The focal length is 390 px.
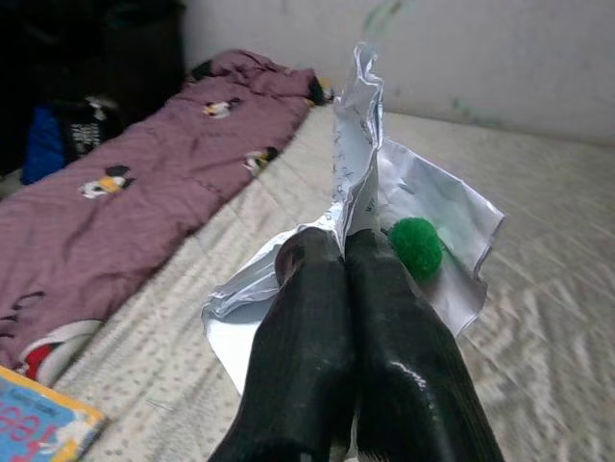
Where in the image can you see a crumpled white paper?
(424,197)

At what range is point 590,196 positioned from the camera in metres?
0.93

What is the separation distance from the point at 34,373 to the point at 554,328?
0.73 m

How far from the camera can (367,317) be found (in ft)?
0.22

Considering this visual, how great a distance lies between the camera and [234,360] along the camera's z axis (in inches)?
4.33

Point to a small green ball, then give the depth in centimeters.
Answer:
(416, 246), 11.8 centimeters

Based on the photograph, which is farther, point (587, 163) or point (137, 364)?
point (587, 163)

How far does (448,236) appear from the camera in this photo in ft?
0.40

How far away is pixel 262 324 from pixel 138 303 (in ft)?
1.98

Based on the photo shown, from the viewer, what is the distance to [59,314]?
1.771ft

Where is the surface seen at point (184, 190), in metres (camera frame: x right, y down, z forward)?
(-0.258, -0.080, 0.822)

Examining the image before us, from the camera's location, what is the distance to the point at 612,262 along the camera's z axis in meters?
0.73

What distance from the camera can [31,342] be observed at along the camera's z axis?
0.51 metres

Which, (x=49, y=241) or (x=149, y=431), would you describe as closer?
(x=149, y=431)

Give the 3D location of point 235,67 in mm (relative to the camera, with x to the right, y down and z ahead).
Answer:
(-243, -552, 1345)

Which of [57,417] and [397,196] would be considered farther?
[57,417]

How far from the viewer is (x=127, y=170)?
896 millimetres

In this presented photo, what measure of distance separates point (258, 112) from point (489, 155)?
676mm

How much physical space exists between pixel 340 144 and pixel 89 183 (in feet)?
2.92
